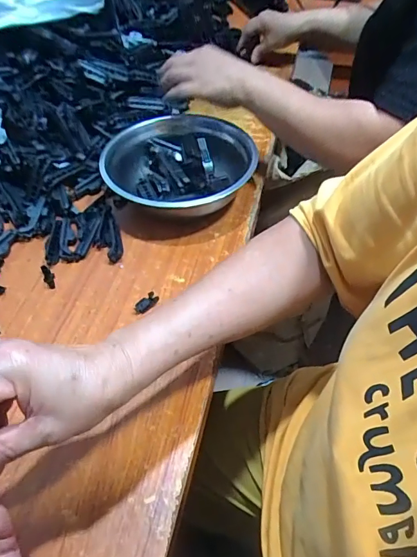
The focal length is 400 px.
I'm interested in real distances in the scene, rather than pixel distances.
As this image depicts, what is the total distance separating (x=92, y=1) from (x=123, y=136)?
24.3 centimetres

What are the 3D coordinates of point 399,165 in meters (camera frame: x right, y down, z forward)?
(0.127, -0.073, 0.274)

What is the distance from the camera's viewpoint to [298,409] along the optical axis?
44.7 cm

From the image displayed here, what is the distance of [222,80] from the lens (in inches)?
23.04

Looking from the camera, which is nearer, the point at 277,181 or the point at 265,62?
the point at 277,181

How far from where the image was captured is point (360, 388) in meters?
0.258

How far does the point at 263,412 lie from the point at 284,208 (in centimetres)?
43.4

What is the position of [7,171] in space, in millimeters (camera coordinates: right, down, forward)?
(-271, -139, 599)

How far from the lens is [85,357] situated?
276 mm

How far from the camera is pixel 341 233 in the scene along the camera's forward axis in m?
0.321

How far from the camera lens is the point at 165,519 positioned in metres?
0.318

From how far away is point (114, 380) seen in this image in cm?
27.4

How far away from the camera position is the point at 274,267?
0.340 m

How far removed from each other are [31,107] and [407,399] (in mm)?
634

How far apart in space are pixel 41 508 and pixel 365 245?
34.1 cm

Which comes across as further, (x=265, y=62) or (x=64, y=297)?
(x=265, y=62)

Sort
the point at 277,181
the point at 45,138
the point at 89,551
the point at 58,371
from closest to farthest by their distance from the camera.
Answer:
the point at 58,371, the point at 89,551, the point at 45,138, the point at 277,181

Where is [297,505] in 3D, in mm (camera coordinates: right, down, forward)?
(79, 202, 331)

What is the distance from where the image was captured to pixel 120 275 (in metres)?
0.514

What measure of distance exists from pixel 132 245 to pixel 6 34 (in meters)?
0.359

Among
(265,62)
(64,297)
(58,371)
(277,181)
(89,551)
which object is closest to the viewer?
(58,371)
